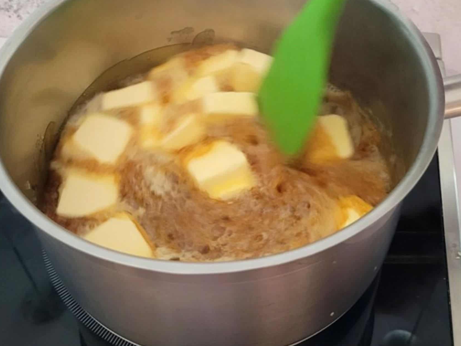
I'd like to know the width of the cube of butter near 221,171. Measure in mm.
Something like 37mm.
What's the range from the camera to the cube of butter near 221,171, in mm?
I'd say 471mm.
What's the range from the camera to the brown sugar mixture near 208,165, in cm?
It's about 47.5cm away.
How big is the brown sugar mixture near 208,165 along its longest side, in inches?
It's about 7.1in long.
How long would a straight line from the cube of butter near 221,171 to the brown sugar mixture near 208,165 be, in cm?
approx 0.9cm
